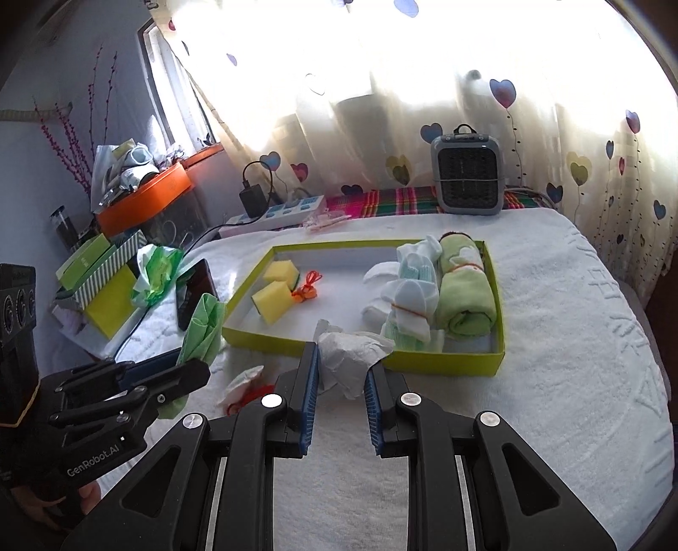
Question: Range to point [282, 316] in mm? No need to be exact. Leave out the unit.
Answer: 287

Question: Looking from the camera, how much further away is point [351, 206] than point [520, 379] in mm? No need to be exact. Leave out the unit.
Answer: 352

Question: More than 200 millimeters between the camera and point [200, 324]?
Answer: no

